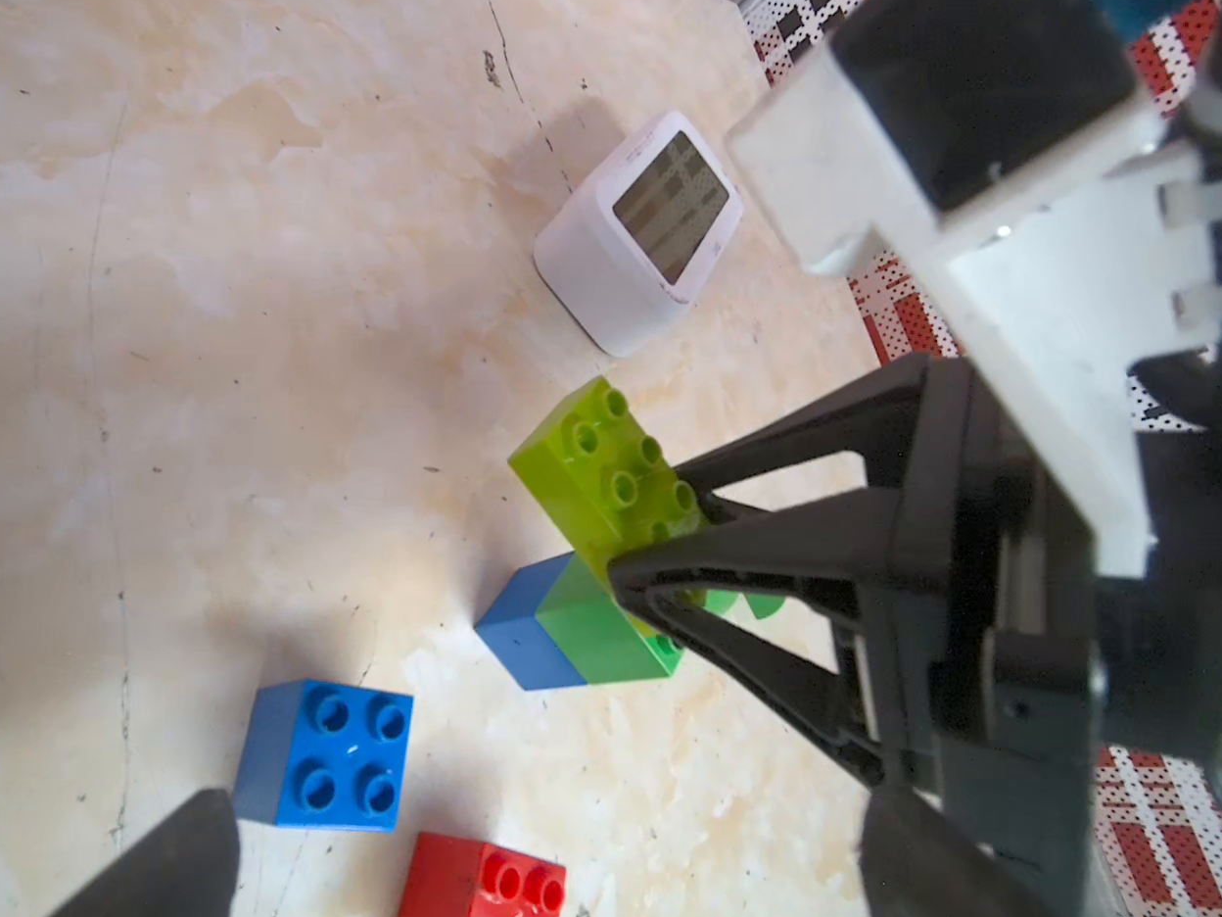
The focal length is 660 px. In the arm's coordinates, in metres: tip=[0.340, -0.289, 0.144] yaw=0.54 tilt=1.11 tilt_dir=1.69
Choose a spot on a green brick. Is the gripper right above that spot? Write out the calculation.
Green brick: at (593, 631)
Spot straight below the gripper: (309, 825)
Gap right in the picture ≈ 0.074 m
Gap up in the picture ≈ 0.050 m
Picture right, in the arm's axes = (cos(yaw), sin(yaw)) = (cos(0.54), sin(0.54)) = (0.858, 0.514)
Picture up, in the arm's axes = (-sin(yaw), cos(yaw)) = (-0.514, 0.858)
Move = gap right × picture right + gap up × picture up = 0.074 × (0.858, 0.514) + 0.050 × (-0.514, 0.858) = (0.038, 0.081) m
Target = tip + move = (0.340, -0.289) + (0.038, 0.081) = (0.378, -0.208) m
Length of the move = √(0.038² + 0.081²) = 0.089 m
Lined up (within 0.02 m)? 0.089 ≥ 0.02, so no
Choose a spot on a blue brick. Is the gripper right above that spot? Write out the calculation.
Blue brick: at (326, 741)
Spot straight below the gripper: (309, 825)
Gap right in the picture ≈ 0.001 m
Gap up in the picture ≈ 0.018 m
Picture right, in the arm's axes = (cos(yaw), sin(yaw)) = (cos(0.54), sin(0.54)) = (0.858, 0.514)
Picture up, in the arm's axes = (-sin(yaw), cos(yaw)) = (-0.514, 0.858)
Move = gap right × picture right + gap up × picture up = 0.001 × (0.858, 0.514) + 0.018 × (-0.514, 0.858) = (-0.008, 0.016) m
Target = tip + move = (0.340, -0.289) + (-0.008, 0.016) = (0.332, -0.273) m
Length of the move = √((-0.008)² + 0.016²) = 0.018 m
Lined up (within 0.02 m)? 0.018 < 0.02, so yes
